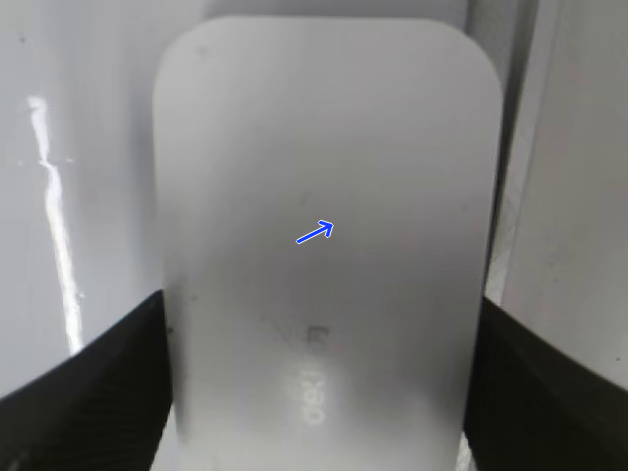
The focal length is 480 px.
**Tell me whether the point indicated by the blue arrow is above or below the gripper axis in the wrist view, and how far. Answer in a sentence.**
The end-effector-frame vertical offset from the gripper line to the point indicated by the blue arrow comes out to 3.3 cm up.

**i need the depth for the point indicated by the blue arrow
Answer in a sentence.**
The distance between the lens and the point indicated by the blue arrow is 9.3 cm.

